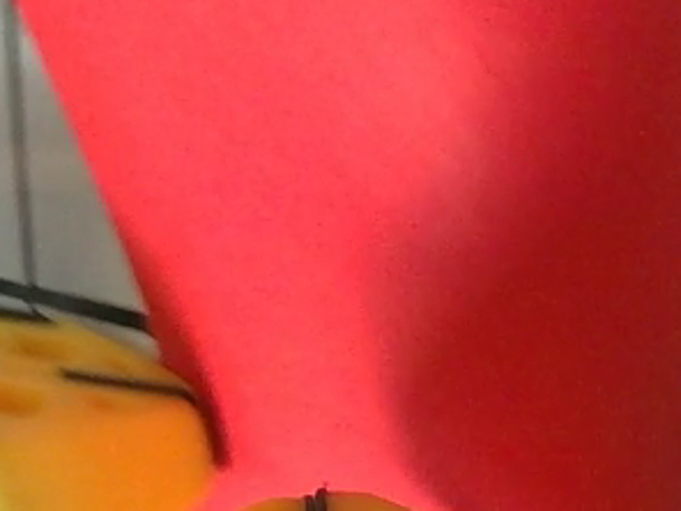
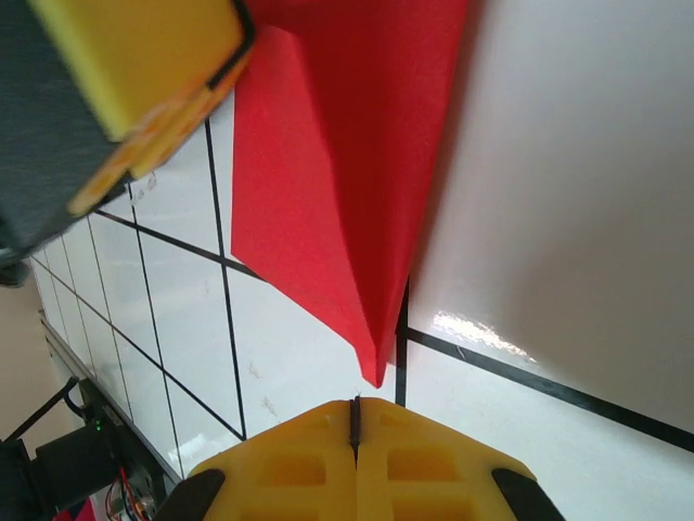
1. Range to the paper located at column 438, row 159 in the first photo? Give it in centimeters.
9.4 cm.
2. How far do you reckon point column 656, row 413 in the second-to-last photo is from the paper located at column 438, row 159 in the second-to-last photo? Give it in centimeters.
3.2 cm.
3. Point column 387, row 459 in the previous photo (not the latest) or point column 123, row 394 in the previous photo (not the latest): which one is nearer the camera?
Point column 387, row 459 in the previous photo (not the latest).
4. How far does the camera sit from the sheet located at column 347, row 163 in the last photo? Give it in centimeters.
11.3 cm.
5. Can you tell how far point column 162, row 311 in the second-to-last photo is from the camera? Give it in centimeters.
14.3 cm.
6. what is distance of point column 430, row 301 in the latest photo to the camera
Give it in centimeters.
11.7 cm.
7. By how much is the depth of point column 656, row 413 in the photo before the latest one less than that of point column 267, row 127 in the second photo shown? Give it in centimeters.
5.4 cm.
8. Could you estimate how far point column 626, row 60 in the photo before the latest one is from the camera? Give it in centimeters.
8.0 cm.
